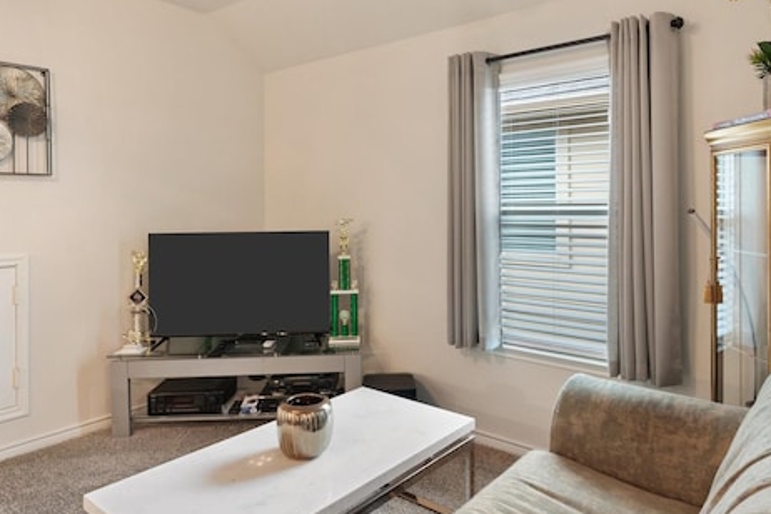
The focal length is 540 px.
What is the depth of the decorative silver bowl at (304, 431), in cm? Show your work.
Edge pixels: (305, 392), (304, 460)
Actual span ~ 21.4 cm
Apparent span = sqrt((305 - 304)**2 + (460 - 392)**2) = 68 px
Depth = focal length * actual span / apparent span = 540 * 21.4 / 68 = 169.9 cm
